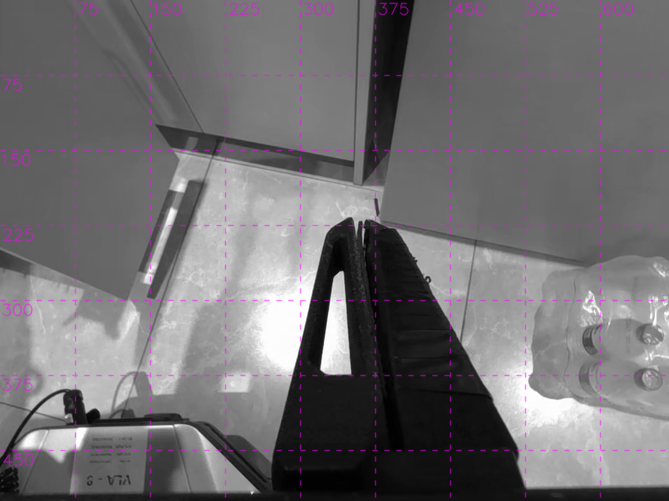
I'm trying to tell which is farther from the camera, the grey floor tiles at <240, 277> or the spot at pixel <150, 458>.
The grey floor tiles at <240, 277>.

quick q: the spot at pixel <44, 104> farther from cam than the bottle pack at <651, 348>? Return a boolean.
False

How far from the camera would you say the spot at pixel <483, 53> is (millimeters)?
About 430mm.

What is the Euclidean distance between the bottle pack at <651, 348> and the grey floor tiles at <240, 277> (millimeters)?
About 696mm.

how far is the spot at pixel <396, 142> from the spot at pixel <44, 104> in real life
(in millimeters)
About 445mm.

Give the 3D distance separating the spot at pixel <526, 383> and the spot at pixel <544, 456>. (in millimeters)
About 124mm.

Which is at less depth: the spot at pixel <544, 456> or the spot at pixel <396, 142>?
The spot at pixel <396, 142>.

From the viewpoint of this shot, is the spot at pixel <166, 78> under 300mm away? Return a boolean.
False

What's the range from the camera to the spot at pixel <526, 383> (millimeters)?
About 804mm.

